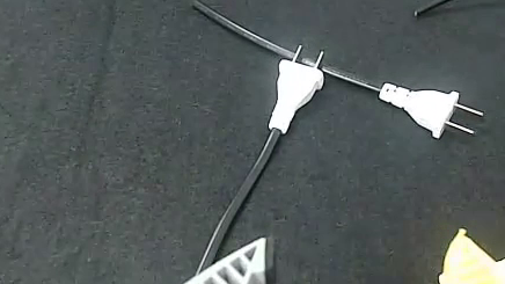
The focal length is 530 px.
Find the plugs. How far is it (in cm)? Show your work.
Location: (293, 87)
Edges: (276, 87), (314, 93)
Span in pixels = √((314 − 276)² + (93 − 87)²) = 38 px
True span ≈ 2.0 cm
Depth = focal length × true span / span in pixels = 530 × 2.0 / 38 = 27.9 cm
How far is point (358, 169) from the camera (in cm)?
25.7
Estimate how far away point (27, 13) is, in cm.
30.5
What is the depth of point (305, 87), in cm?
27.3
